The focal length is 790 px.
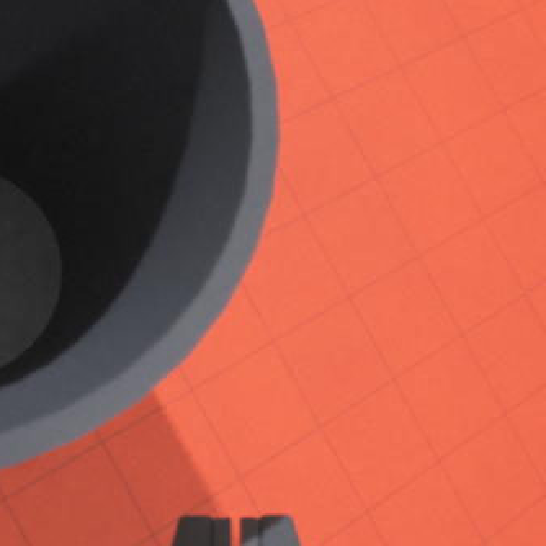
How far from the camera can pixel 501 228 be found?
0.21 metres

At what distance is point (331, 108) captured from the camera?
199 millimetres

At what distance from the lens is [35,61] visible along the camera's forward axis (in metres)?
0.12

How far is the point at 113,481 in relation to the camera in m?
0.17

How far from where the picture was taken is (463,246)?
0.20 meters

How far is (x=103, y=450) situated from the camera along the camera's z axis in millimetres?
165

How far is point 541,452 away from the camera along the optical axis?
0.20m

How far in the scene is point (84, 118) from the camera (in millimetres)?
126

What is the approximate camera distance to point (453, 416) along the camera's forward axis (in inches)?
7.69
